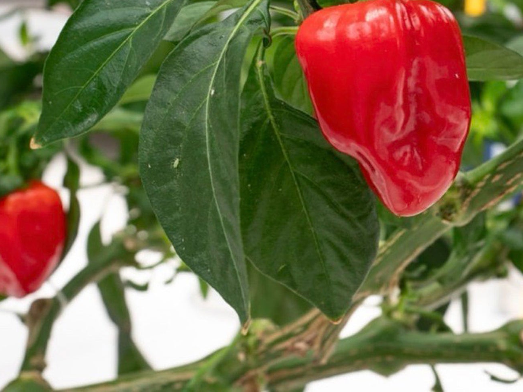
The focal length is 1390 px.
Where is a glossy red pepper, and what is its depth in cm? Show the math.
Position in the image: (391, 94)
Opposite edges: (356, 3), (431, 204)
Size in the image = sqrt((431 - 356)**2 + (204 - 3)**2) = 215 px
True size ~ 5.2 cm
Depth = focal length * true size / size in the image = 1390 * 5.2 / 215 = 33.6 cm
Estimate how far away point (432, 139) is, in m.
0.34
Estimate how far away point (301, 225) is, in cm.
37.0
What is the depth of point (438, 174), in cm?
33.9
